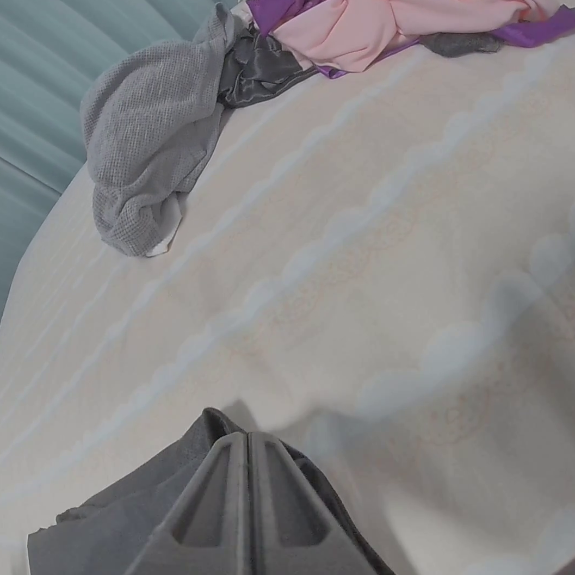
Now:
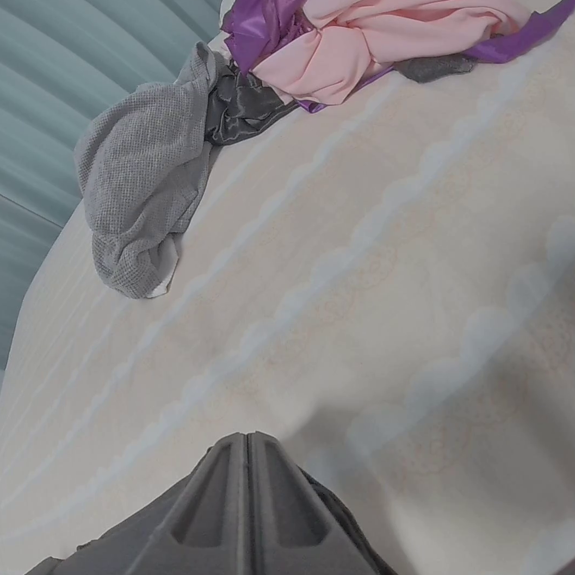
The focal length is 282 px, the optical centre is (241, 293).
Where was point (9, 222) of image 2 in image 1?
[9, 185]
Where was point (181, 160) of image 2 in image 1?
[192, 118]
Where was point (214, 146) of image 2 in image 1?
[226, 108]
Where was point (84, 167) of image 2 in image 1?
[91, 119]
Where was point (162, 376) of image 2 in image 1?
[158, 335]
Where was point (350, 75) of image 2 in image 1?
[374, 44]
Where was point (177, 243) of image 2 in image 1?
[181, 202]
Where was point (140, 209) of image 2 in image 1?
[145, 163]
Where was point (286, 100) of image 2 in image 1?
[305, 66]
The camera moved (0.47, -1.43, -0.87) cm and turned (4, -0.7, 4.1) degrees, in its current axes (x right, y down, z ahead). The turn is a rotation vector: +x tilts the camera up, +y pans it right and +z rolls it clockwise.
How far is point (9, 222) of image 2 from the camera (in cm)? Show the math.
In image 1: (9, 185)
Lens distortion: too large to triangulate
Depth by eye ≈ 125.6 cm
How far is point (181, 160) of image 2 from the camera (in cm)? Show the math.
In image 1: (192, 118)
Lens distortion: too large to triangulate
Depth by eye ≈ 26.6 cm
